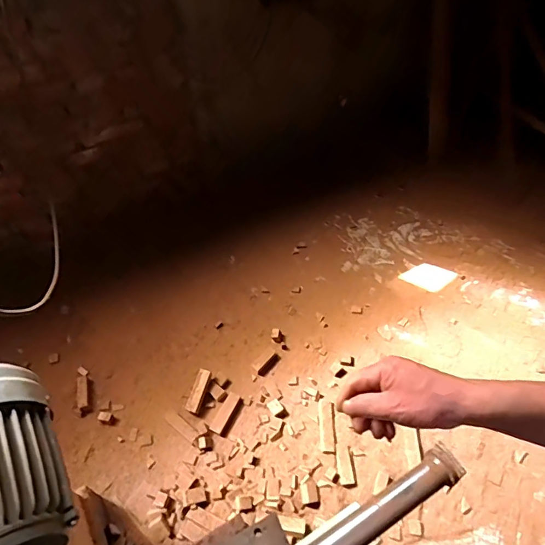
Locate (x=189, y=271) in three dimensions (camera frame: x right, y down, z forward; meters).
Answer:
(-0.330, -0.003, 1.722)

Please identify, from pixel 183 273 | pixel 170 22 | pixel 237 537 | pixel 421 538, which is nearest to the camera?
pixel 237 537

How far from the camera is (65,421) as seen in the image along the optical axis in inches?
51.93

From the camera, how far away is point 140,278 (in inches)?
67.03

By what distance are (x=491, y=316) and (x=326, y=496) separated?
885 mm

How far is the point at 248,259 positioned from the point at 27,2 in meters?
1.10

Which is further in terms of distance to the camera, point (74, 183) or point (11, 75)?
point (74, 183)

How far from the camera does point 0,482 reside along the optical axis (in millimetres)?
523

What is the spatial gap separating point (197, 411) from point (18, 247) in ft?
2.98

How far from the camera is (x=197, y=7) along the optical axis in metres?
1.49

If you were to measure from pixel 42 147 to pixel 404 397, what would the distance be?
1436 mm

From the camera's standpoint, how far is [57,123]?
138.5cm

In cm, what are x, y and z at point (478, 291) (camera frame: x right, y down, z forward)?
(78.6, 7.4, 165.3)

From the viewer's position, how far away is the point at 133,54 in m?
1.34

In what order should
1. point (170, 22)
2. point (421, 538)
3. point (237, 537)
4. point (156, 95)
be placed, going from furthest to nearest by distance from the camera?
1. point (156, 95)
2. point (170, 22)
3. point (421, 538)
4. point (237, 537)

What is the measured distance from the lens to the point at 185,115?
5.227 feet

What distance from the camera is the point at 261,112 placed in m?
1.80

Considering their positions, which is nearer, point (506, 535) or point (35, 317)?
point (506, 535)

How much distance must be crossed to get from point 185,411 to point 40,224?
2.857 ft

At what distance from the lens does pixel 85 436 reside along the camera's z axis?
1300 mm

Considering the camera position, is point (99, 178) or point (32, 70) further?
point (99, 178)

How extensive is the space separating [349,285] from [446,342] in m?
0.39

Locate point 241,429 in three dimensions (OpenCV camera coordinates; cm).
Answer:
(-9.6, 47.9, 131.9)
